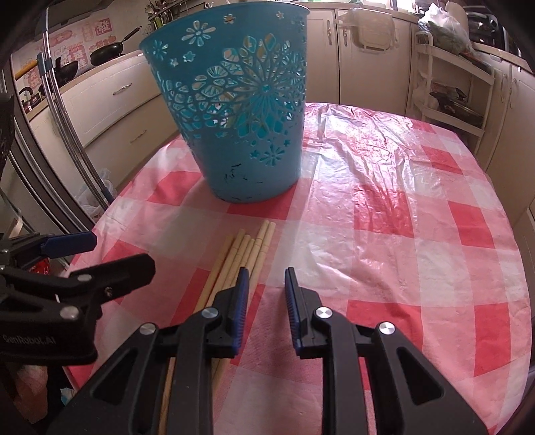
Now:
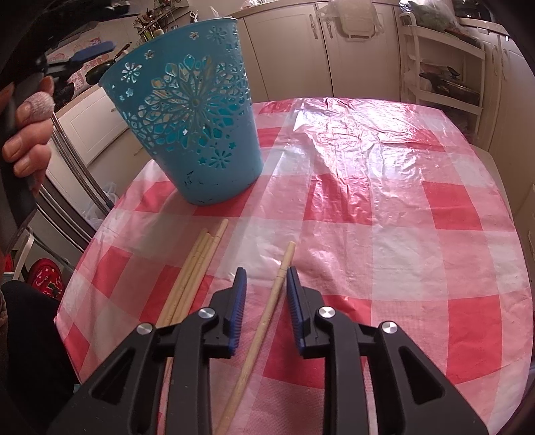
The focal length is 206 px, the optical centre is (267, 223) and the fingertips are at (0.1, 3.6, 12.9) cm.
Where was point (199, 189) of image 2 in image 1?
[240, 185]
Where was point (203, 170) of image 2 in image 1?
[252, 164]
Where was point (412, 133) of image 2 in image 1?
[434, 153]
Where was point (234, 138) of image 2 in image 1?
[290, 135]
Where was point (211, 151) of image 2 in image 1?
[267, 145]
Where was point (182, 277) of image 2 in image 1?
[222, 283]
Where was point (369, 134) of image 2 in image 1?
[398, 149]
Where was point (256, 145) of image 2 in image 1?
[301, 145]
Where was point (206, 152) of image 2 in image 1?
[261, 145]
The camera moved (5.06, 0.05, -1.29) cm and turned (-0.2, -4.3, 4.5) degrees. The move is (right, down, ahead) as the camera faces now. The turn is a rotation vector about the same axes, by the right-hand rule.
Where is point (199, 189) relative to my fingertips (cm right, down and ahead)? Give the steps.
In image 1: (240, 185)
Lens distortion: small
Corrected for the turn = (240, 185) rotated by (0.2, 4.3, -4.5) degrees = (253, 186)
Disparity in x = 253 - 199 = 54 px
Pixels from centre = 253 - 267 = -14 px
Depth = (focal length × move right - pixels from centre × move ahead) / disparity = (206 × 5.06 - (-14) × (-1.29)) / 54 = (1042.36 - 18.06) / 54 = 1024.3 / 54 = 19.0 cm
Right of the camera ≈ -6.5 cm
Down from the camera ≈ -3.3 cm
From the fingertips = (right, down, depth) - fingertips = (-6.5, -3.3, 19.0) - (0.1, 3.6, 12.9) = (-6.6, -6.9, 6.1) cm
Between the fingers? no
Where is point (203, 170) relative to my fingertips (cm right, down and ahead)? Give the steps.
In image 1: (252, 164)
Lens distortion: small
Corrected for the turn = (252, 164) rotated by (0.2, 4.3, -4.5) degrees = (263, 164)
Disparity in x = 263 - 203 = 60 px
Pixels from centre = 263 - 267 = -4 px
Depth = (focal length × move right - pixels from centre × move ahead) / disparity = (206 × 5.06 - (-4) × (-1.29)) / 60 = (1042.36 - 5.16) / 60 = 1037.2 / 60 = 17.3 cm
Right of the camera ≈ -5.6 cm
Down from the camera ≈ -4.7 cm
From the fingertips = (right, down, depth) - fingertips = (-5.6, -4.7, 17.3) - (0.1, 3.6, 12.9) = (-5.7, -8.3, 4.4) cm
Between the fingers? no
